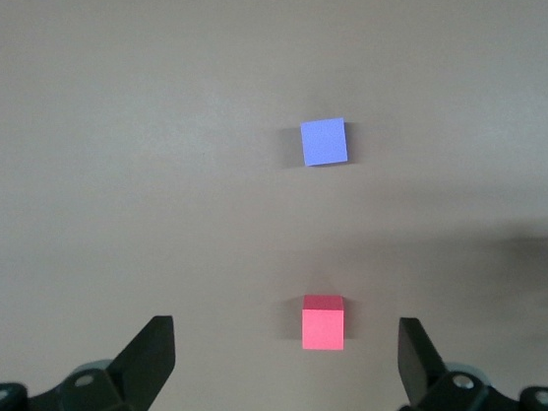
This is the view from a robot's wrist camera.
Q1. Width of the block at [323, 309] please. Roughly is fine.
A1. Looks like 59 millimetres.

Q2. How broad is the purple-blue cube? Roughly is fine.
A2. I'd say 59 millimetres.

